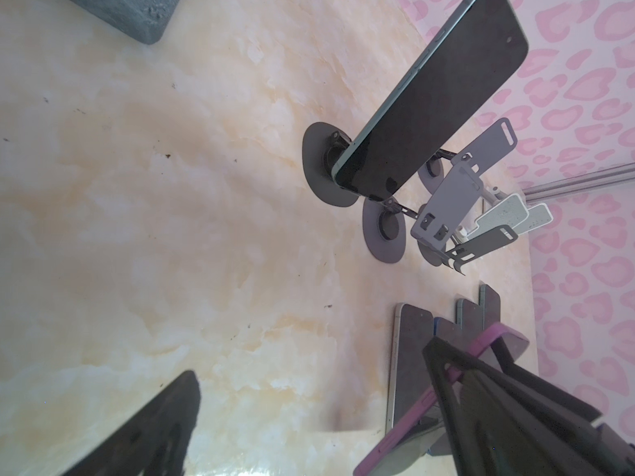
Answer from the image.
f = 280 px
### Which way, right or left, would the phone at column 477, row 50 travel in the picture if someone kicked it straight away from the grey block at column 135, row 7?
right

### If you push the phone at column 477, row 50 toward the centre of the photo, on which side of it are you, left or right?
right

